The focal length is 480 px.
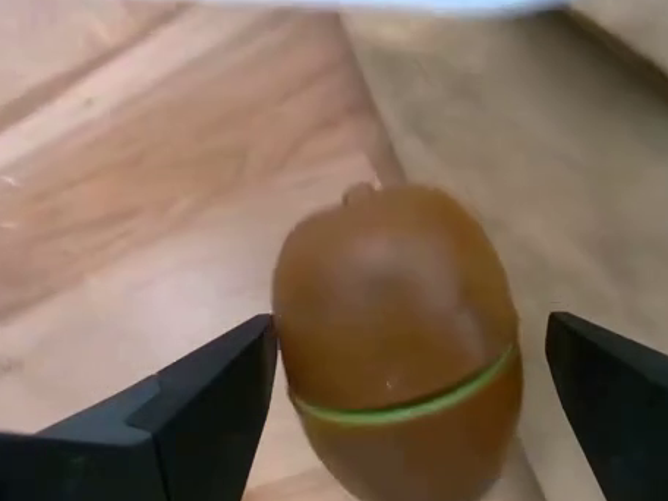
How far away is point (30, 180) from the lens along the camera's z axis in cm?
13.6

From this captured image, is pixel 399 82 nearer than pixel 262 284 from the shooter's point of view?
Yes

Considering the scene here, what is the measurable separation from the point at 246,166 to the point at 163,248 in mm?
33

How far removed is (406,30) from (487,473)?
10.1cm

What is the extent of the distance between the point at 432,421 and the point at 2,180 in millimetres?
131

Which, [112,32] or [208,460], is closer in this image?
[208,460]

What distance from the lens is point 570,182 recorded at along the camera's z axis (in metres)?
0.109

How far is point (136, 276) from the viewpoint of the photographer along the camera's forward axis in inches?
5.44

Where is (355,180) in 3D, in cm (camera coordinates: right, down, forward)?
(0.6, -1.8, 12.2)

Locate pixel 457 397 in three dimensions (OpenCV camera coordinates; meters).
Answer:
(0.023, 0.028, 0.088)

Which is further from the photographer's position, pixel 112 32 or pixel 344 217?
pixel 112 32

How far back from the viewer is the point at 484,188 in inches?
4.42

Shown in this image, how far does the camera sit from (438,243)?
0.092 meters

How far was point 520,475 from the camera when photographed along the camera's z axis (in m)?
0.134

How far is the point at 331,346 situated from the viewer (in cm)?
9.2

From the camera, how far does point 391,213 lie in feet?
0.313

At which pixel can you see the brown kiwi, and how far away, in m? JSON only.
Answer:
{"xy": [397, 346], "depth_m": 0.088}

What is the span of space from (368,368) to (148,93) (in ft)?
0.297
